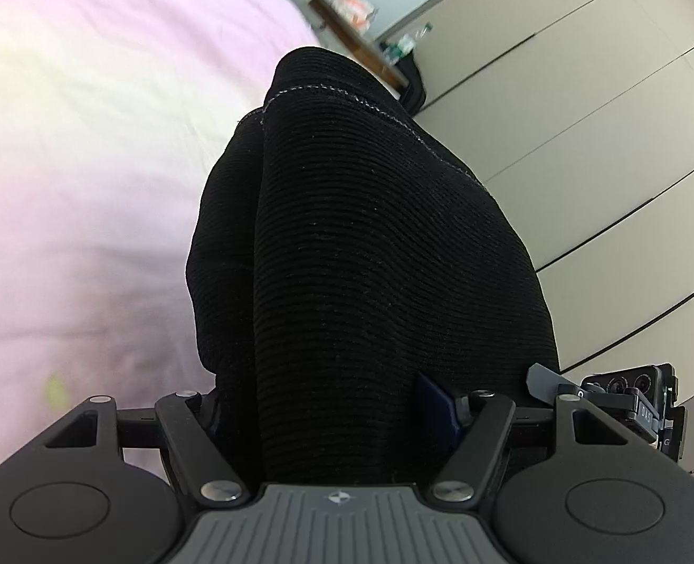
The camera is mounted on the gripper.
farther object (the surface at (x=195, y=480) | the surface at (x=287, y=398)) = the surface at (x=287, y=398)
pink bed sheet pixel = (x=46, y=168)
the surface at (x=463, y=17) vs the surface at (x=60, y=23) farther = the surface at (x=463, y=17)
